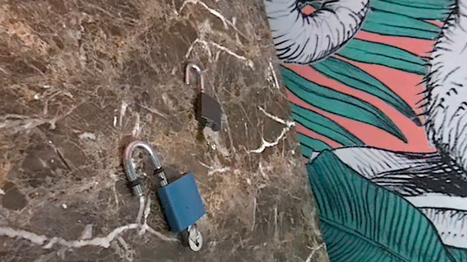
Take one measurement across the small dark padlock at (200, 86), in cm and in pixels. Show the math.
Actual size: about 7.4 cm
Edge pixels: (192, 63), (215, 131)
Apparent size = sqrt((215 - 192)^2 + (131 - 63)^2) = 72 px
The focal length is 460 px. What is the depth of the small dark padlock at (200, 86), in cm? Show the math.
Depth = focal length * actual size / apparent size = 460 * 7.4 / 72 = 47.3 cm
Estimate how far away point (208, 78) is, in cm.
50.6
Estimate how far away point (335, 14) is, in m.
0.72
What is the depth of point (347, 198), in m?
0.74
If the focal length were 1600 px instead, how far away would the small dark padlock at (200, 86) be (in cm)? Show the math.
Depth = focal length * actual size / apparent size = 1600 * 7.4 / 72 = 164.4 cm
